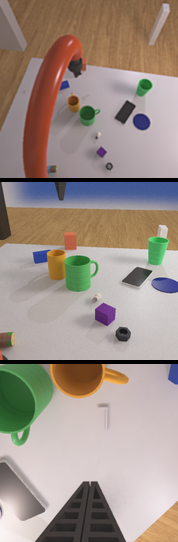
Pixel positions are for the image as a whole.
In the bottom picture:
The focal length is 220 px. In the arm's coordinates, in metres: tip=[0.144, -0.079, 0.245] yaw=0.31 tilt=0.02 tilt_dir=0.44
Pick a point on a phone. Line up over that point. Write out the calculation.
Phone: pixel (12, 490)
Going straight down, the gripper lands at: (99, 388)
Offset right in the image ≈ -0.186 m
Offset up in the image ≈ -0.210 m
Image right, in the arm's axes = (cos(yaw), sin(yaw)) = (cos(0.31), sin(0.31)) = (0.952, 0.305)
Image up, in the arm's axes = (-sin(yaw), cos(yaw)) = (-0.305, 0.952)
Move = offset right × image right + offset up × image up = -0.186 × (0.952, 0.305) + (-0.210) × (-0.305, 0.952) = (-0.113, -0.257) m
Target = tip + move = (0.144, -0.079) + (-0.113, -0.257) = (0.031, -0.336) m
Distance to move = √((-0.113)² + (-0.257)²) = 0.281 m
Lined up to begin with (within 0.02 m)? 0.281 ≥ 0.02, so no
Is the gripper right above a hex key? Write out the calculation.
Hex key: pixel (105, 416)
Going straight down, the gripper lands at: (99, 388)
Offset right in the image ≈ 0.011 m
Offset up in the image ≈ -0.049 m
Image right, in the arm's axes = (cos(yaw), sin(yaw)) = (cos(0.31), sin(0.31)) = (0.952, 0.305)
Image up, in the arm's axes = (-sin(yaw), cos(yaw)) = (-0.305, 0.952)
Move = offset right × image right + offset up × image up = 0.011 × (0.952, 0.305) + (-0.049) × (-0.305, 0.952) = (0.025, -0.043) m
Target = tip + move = (0.144, -0.079) + (0.025, -0.043) = (0.169, -0.122) m
Distance to move = √(0.025² + (-0.043)²) = 0.050 m
Lined up (within 0.02 m)? 0.050 ≥ 0.02, so no
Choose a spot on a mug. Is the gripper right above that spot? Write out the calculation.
Mug: pixel (81, 369)
Going straight down, the gripper lands at: (99, 388)
Offset right in the image ≈ -0.029 m
Offset up in the image ≈ 0.033 m
Image right, in the arm's axes = (cos(yaw), sin(yaw)) = (cos(0.31), sin(0.31)) = (0.952, 0.305)
Image up, in the arm's axes = (-sin(yaw), cos(yaw)) = (-0.305, 0.952)
Move = offset right × image right + offset up × image up = -0.029 × (0.952, 0.305) + 0.033 × (-0.305, 0.952) = (-0.038, 0.023) m
Target = tip + move = (0.144, -0.079) + (-0.038, 0.023) = (0.106, -0.056) m
Distance to move = √((-0.038)² + 0.023²) = 0.044 m
Lined up (within 0.02 m)? 0.044 ≥ 0.02, so no
